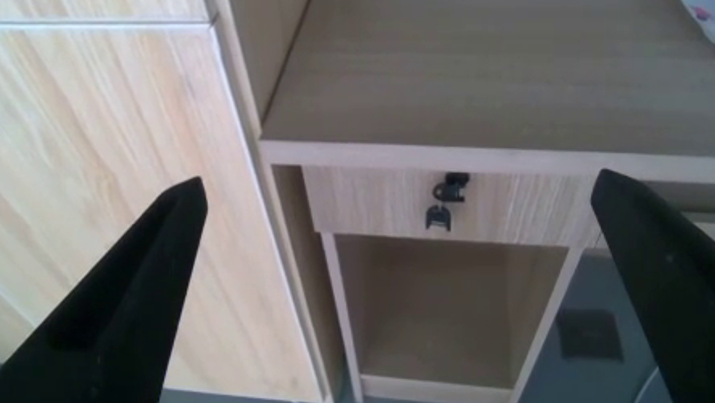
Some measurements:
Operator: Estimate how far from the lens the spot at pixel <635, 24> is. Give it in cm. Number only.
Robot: 53.4
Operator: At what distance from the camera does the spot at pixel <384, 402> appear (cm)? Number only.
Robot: 94.4
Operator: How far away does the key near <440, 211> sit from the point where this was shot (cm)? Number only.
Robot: 48.1
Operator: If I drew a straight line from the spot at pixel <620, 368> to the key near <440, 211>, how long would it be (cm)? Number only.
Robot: 69.8
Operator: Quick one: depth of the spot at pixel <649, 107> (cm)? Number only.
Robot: 45.5
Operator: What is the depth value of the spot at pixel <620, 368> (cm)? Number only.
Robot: 96.5
